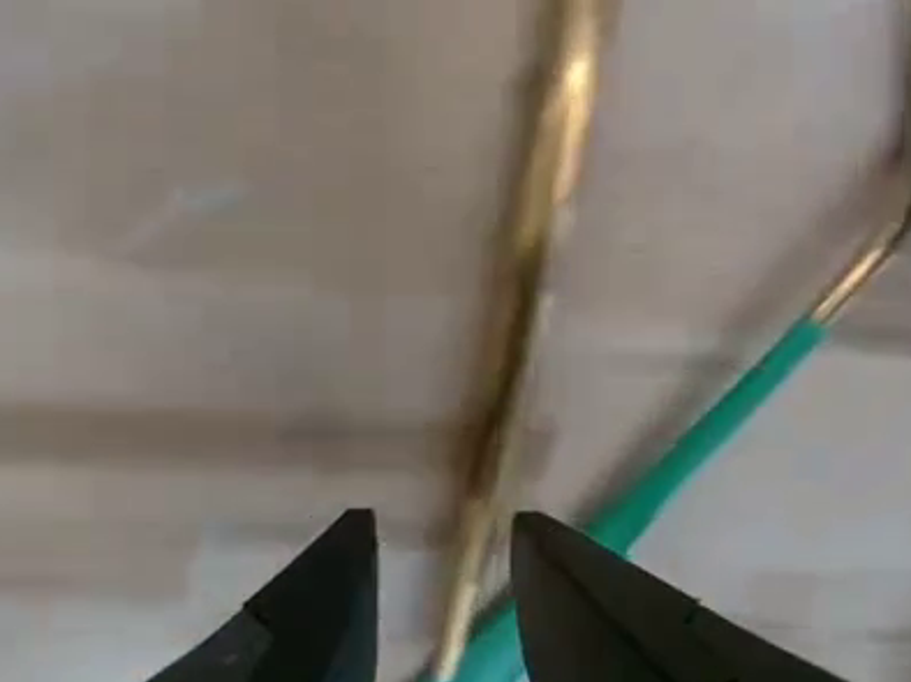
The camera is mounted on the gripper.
Q: Compute the distance from the fingertips to the gold utensil at pixel (521, 301).
A: 1.6 inches
